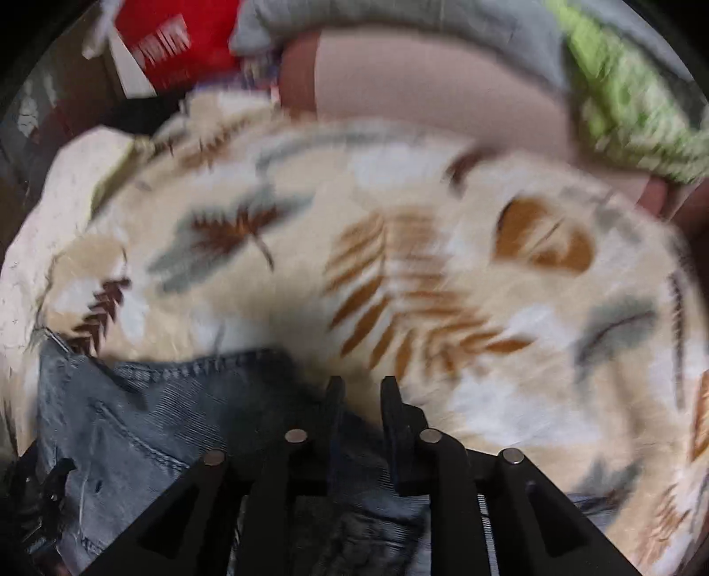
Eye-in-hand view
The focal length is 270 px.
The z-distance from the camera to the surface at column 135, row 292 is 0.186 metres.
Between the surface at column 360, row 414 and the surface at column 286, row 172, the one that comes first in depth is the surface at column 360, row 414.
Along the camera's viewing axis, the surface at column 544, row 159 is 0.307 metres out.
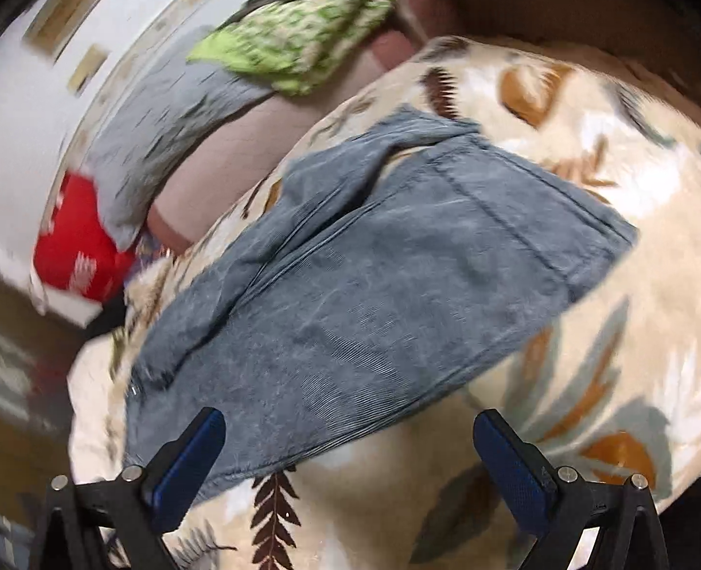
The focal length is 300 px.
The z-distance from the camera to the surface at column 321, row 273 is 0.262 metres.
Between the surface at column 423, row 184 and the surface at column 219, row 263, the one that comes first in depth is the surface at column 423, row 184.
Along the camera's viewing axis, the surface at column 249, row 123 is 0.557 metres out.
